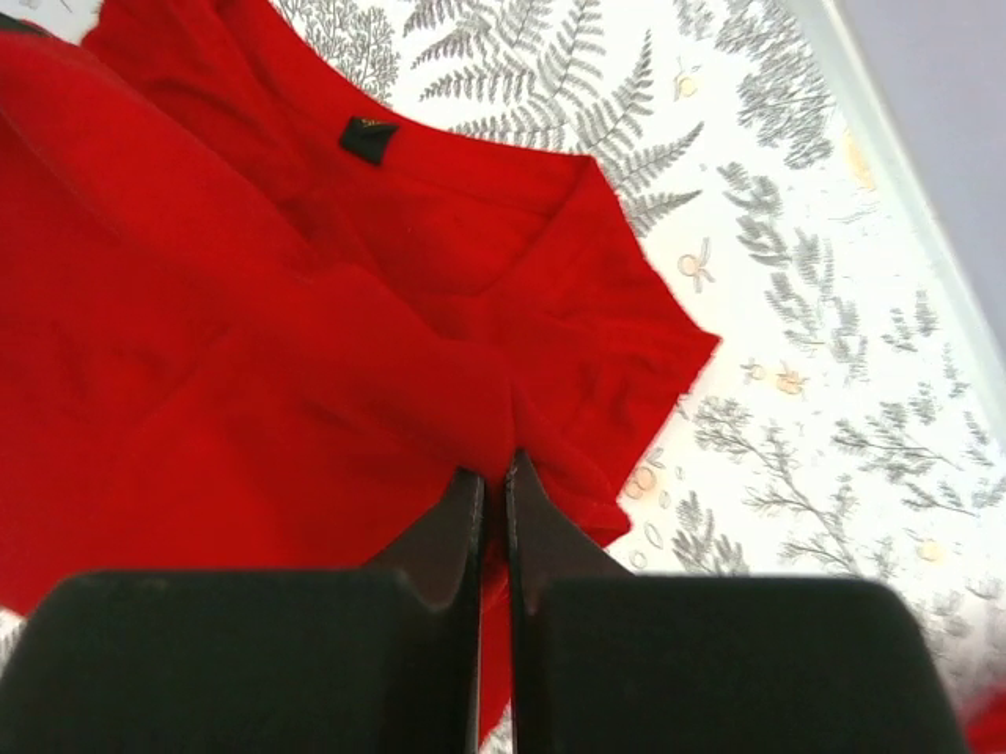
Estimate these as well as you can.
1. Guess how far the red cloth at [280, 417] is from the lens.
A) 198 millimetres
B) 101 millimetres
A
2. Looking at this photo, what's the depth of the small dark tag at [365, 137]?
A) 226 millimetres
B) 61 millimetres
C) 436 millimetres
D) 117 millimetres
A
3. How broad is the small dark tag at [365, 137]?
16 millimetres.
